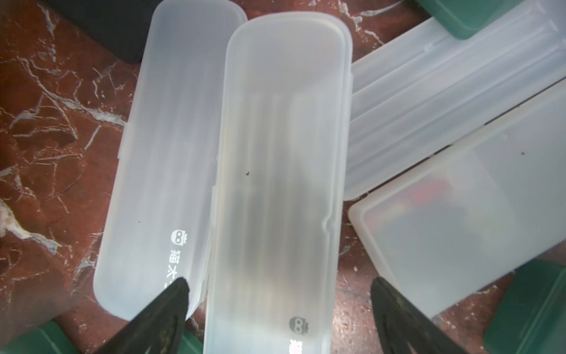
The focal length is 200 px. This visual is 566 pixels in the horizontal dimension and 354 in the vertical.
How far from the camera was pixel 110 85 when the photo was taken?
6.50 inches

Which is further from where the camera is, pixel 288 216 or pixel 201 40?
pixel 201 40

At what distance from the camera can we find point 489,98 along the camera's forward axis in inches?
5.34

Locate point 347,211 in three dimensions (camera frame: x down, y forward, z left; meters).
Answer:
(0.025, 0.143, -0.050)

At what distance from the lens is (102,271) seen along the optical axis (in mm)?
135

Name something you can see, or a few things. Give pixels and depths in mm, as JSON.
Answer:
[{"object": "rounded frosted case", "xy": [281, 183], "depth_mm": 112}]

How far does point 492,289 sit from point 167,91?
0.858 ft

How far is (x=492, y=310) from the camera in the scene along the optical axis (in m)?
0.134

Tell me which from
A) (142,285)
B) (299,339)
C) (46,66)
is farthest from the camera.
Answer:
(46,66)

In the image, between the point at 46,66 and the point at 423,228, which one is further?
the point at 46,66

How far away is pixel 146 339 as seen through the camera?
67mm

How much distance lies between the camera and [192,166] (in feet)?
0.455

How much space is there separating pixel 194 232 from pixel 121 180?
64 mm

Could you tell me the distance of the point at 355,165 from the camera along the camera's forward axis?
142 mm

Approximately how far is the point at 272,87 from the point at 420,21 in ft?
0.436

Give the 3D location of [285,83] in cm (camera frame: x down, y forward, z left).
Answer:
(-4.9, 11.6, -0.5)

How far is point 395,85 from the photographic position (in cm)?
14.5

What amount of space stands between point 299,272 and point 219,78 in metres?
0.132
